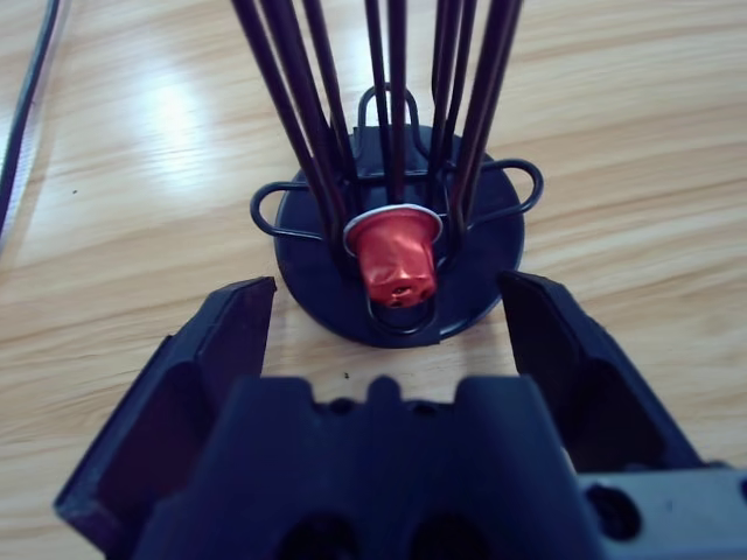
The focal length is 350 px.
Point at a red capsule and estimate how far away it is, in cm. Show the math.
Pixel: (393, 260)
Edges: (393, 205), (393, 307)
Span in the image = 307 - 205 = 102 px
Real span ≈ 3.4 cm
Distance = focal length * real span / span in the image = 350 * 3.4 / 102 = 11.7 cm
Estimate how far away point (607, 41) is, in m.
0.190
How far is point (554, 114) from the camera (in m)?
0.177
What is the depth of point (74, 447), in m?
0.138
